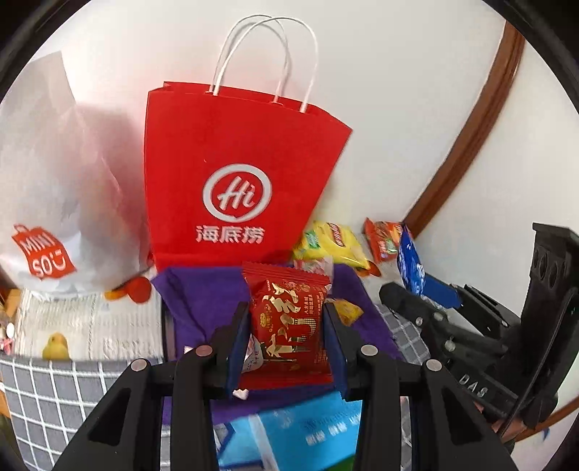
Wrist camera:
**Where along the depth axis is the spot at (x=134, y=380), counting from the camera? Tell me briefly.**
I'd say 0.053 m.

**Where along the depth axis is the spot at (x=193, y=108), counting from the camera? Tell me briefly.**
I'd say 0.165 m.

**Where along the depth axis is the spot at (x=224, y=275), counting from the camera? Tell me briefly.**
I'd say 0.327 m.

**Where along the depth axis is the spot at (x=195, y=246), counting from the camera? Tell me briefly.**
I'd say 0.299 m.

